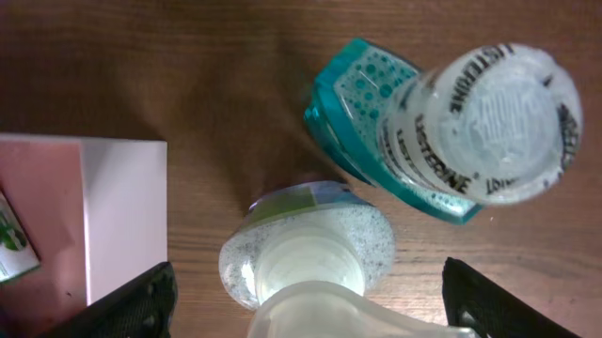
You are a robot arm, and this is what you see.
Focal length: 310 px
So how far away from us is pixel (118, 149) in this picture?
164 mm

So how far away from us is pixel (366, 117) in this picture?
98 mm

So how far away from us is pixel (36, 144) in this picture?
229 mm

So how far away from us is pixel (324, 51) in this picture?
226 mm

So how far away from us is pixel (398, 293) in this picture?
243 mm

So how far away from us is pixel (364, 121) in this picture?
98 mm

